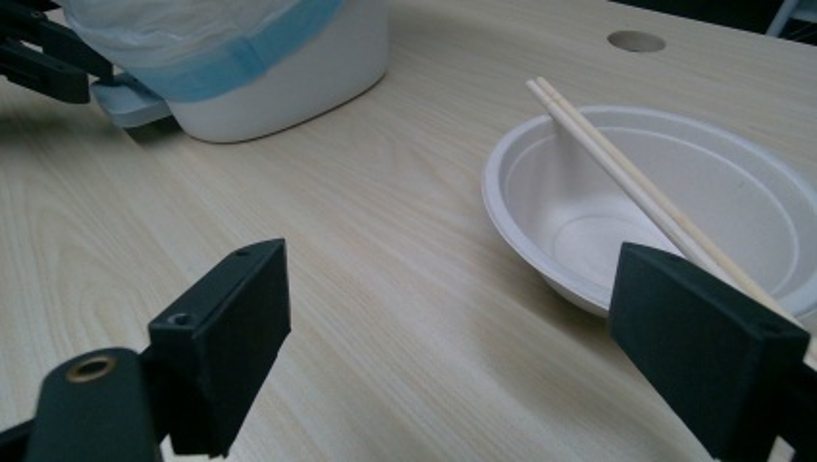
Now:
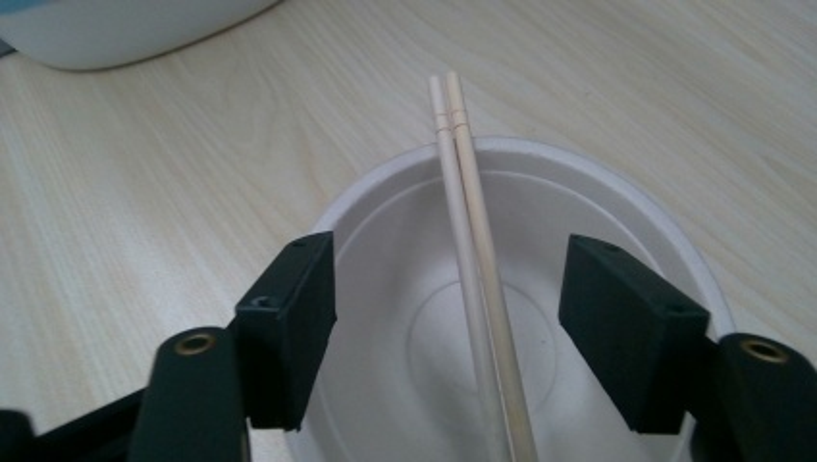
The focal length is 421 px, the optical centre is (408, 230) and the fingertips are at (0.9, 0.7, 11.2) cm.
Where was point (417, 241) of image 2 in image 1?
[542, 188]
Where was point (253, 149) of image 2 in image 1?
[385, 168]
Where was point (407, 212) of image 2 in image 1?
[535, 161]
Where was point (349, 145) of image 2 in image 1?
[456, 158]
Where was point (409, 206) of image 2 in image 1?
[536, 157]
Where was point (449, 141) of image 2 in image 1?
[559, 105]
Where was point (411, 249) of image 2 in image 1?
[539, 194]
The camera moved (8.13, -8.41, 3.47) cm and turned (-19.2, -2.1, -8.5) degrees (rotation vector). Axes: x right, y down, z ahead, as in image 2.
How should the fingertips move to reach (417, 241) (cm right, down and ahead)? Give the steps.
Match in image 1: (542, 188)
Lens distortion: small
Without the rotation = (542, 188) rotated by (19.2, 2.1, 8.5) degrees = (588, 58)
Disparity in y = 58 − 241 = -183 px
Pixels from centre = 58 − 230 = -172 px
Depth = (focal length × move down − pixels from centre × move ahead) ÷ disparity = (421 × (-8.41) − (-172) × 3.47) ÷ (-183) = (-3540.61 − (-596.84)) ÷ (-183) = -2943.77 ÷ (-183) = 16.1 cm
Right of the camera = (x − centre x) × depth ÷ focal length = (417 − 408) × 16.1 ÷ 421 = 0.3 cm
Down from the camera = (y − centre y) × depth ÷ focal length = (241 − 230) × 16.1 ÷ 421 = 0.4 cm
Offset = (right, down, depth) − fingertips = (0.3, 0.4, 16.1) − (0.9, 0.7, 11.2) = (-0.6, -0.3, 4.9) cm
Would closing now pinch that exact spot? no
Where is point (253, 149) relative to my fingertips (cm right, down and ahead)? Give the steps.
Match in image 1: (385, 168)
Lens distortion: small
Without the rotation = (385, 168) rotated by (19.2, 2.1, 8.5) degrees = (421, 9)
Disparity in x = 421 − 253 = 168 px
Pixels from centre = 421 − 408 = 13 px
Depth = (focal length × move right − pixels from centre × move ahead) ÷ disparity = (421 × 8.13 − 13 × 3.47) ÷ 168 = (3422.73 − 45.11) ÷ 168 = 3377.62 ÷ 168 = 20.1 cm
Right of the camera = (x − centre x) × depth ÷ focal length = (253 − 408) × 20.1 ÷ 421 = -7.4 cm
Down from the camera = (y − centre y) × depth ÷ focal length = (149 − 230) × 20.1 ÷ 421 = -3.9 cm
Offset = (right, down, depth) − fingertips = (-7.4, -3.9, 20.1) − (0.9, 0.7, 11.2) = (-8.3, -4.6, 8.9) cm
Would closing now pinch that exact spot? no
